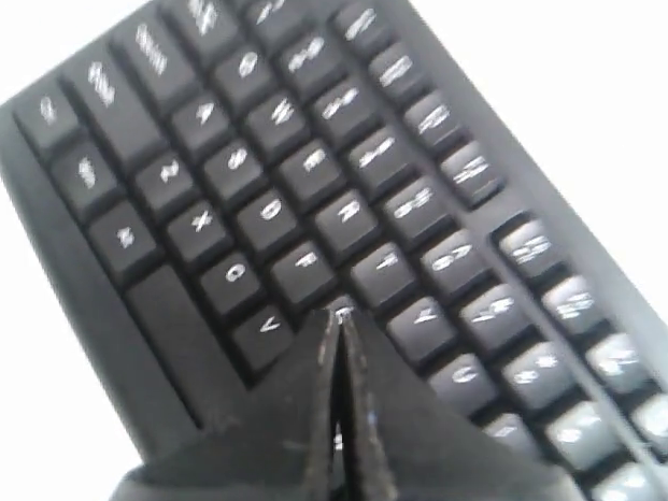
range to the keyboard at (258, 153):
16.2 centimeters
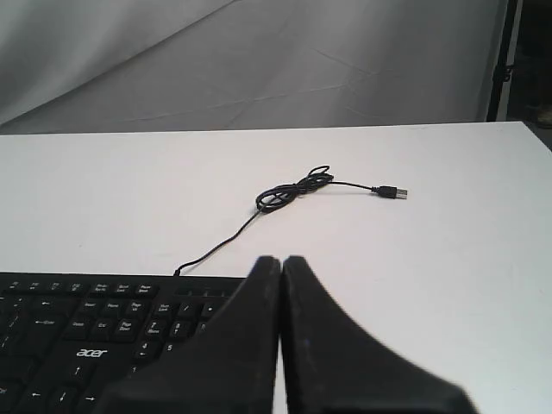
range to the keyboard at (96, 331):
32.7 centimeters
